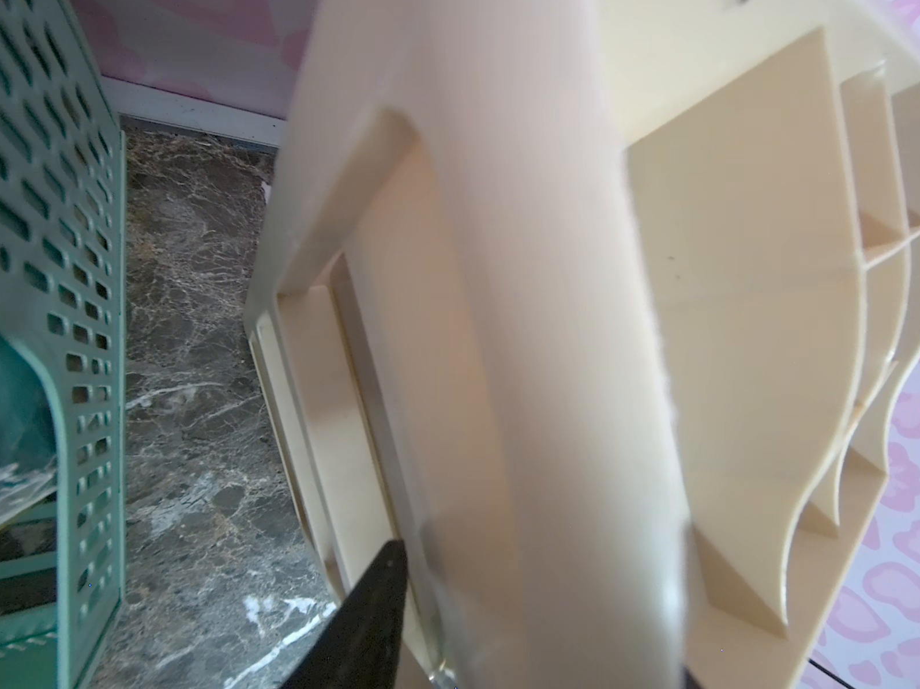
How much up-down offset separates the organizer located at x=37, y=137 from the TCP's approach line in the tool frame?
=> 8.7 cm up
What lateral offset separates the organizer located at x=37, y=137 from the gripper's fingertips?
=> 15.3 cm to the left
If the hand keeps moving straight where it points, how far until the fingertips are level with the organizer located at x=37, y=137?
=> 8.3 cm
